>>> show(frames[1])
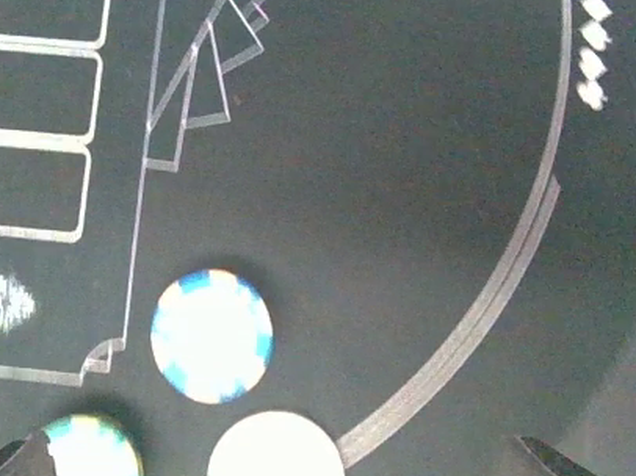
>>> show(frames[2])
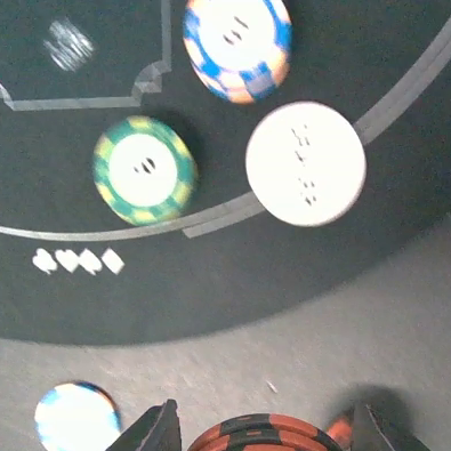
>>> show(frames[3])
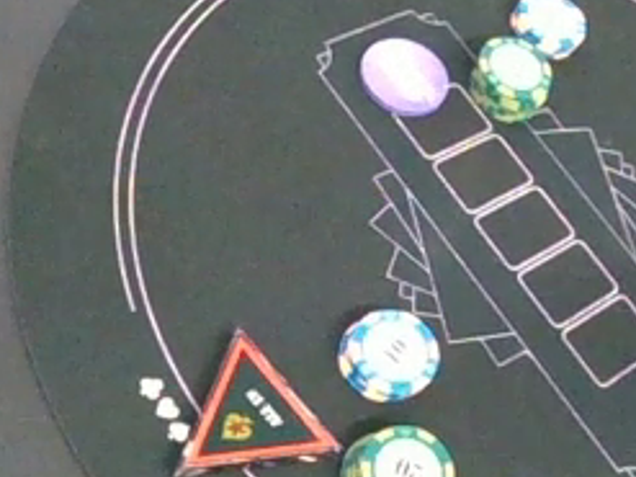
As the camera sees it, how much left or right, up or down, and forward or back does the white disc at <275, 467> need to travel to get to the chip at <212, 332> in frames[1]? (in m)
left by 0.021 / up by 0.047 / back by 0.006
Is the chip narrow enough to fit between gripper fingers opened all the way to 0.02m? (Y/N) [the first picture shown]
N
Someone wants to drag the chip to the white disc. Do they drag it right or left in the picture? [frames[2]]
right
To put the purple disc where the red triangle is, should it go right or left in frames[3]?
left
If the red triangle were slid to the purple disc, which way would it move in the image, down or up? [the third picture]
up
